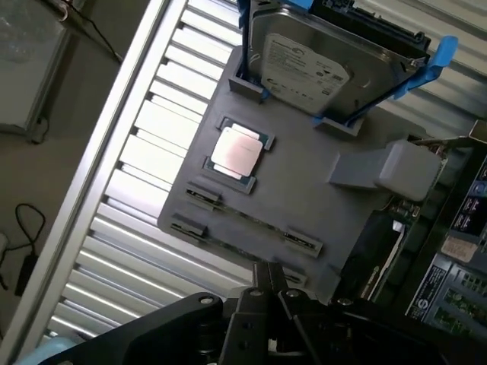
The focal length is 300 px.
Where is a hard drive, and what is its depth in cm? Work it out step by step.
Pixel: (330, 60)
Edges: (248, 20), (395, 87)
Apparent span = sqrt((395 - 248)^2 + (87 - 20)^2) = 162 px
True span ≈ 9.8 cm
Depth = focal length * true span / apparent span = 300 * 9.8 / 162 = 18.1 cm
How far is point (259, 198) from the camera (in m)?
0.307
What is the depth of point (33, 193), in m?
1.202
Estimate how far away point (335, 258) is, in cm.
30.7
